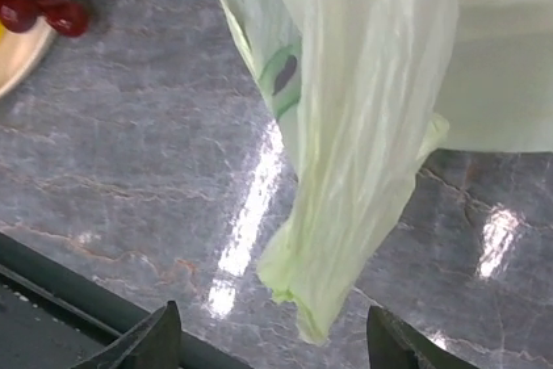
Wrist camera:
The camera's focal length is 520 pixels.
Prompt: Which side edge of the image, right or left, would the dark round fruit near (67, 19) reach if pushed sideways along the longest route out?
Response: right

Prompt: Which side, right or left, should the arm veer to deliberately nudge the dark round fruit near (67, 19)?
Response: left

